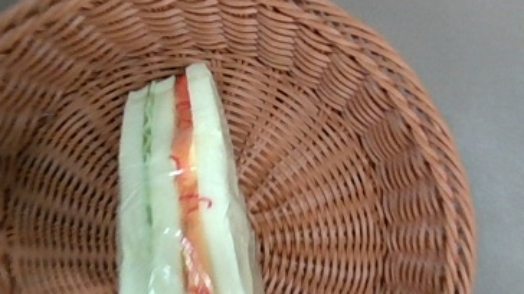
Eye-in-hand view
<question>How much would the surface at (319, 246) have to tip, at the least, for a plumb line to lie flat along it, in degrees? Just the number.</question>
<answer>87</answer>
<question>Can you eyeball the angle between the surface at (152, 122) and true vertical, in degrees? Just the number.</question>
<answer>40</answer>
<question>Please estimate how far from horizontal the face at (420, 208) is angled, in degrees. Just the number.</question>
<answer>64</answer>
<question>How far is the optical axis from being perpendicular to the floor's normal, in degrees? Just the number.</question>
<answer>87</answer>
